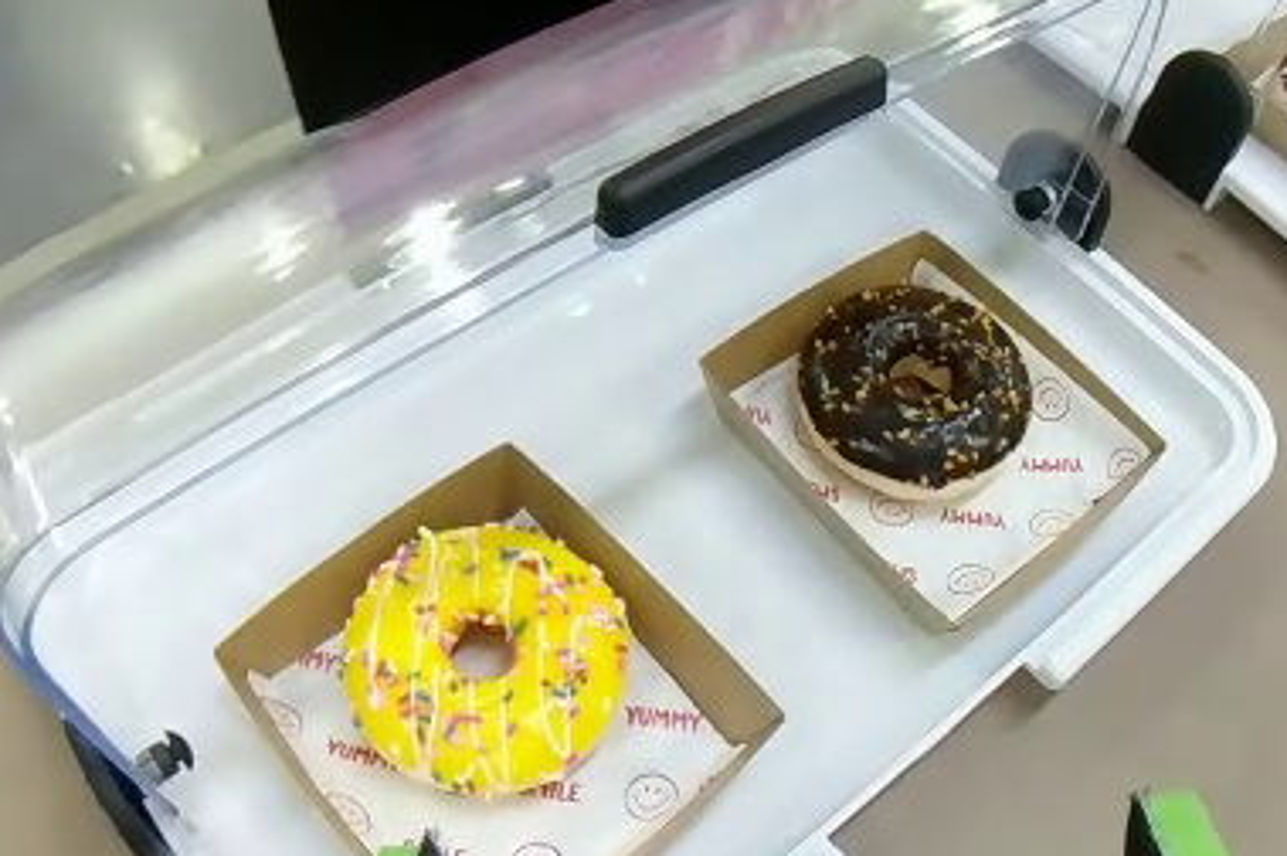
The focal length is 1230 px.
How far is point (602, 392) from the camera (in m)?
0.488
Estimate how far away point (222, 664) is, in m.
0.382
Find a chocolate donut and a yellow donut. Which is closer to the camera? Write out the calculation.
Chocolate donut: at (911, 385), depth ≈ 47.8 cm
Yellow donut: at (480, 738), depth ≈ 37.6 cm
Compare the depths: 37.6 < 47.8
Closer: yellow donut
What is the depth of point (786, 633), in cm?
44.0
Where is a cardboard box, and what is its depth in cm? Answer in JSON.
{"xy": [775, 334], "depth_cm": 48.5}
